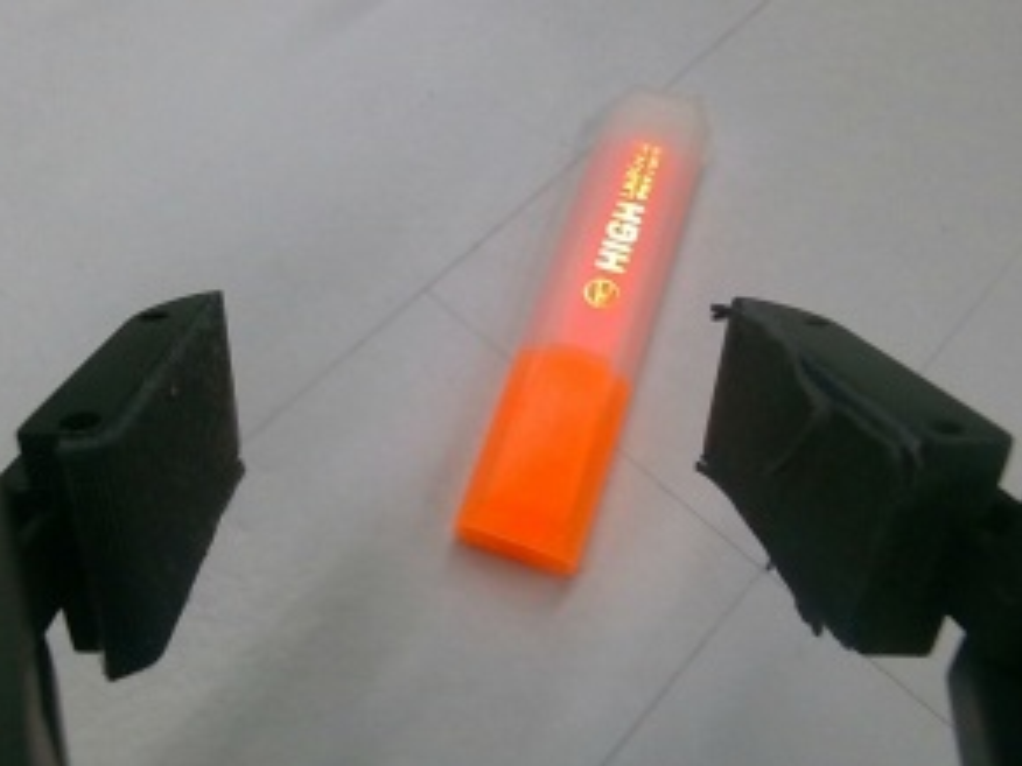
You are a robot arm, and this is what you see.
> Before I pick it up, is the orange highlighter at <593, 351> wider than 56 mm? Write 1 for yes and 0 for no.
0
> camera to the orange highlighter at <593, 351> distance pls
15.1 cm
